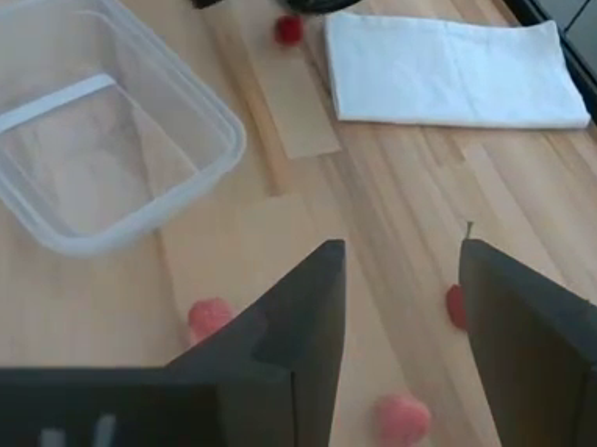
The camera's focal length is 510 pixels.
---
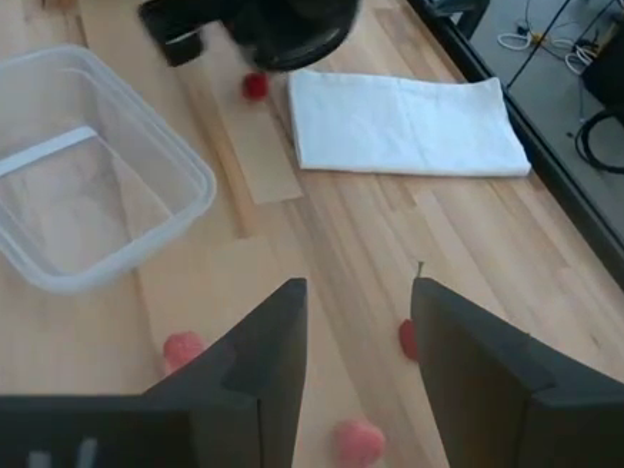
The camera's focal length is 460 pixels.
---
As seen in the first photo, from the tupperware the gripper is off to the right.
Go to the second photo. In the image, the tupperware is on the left.
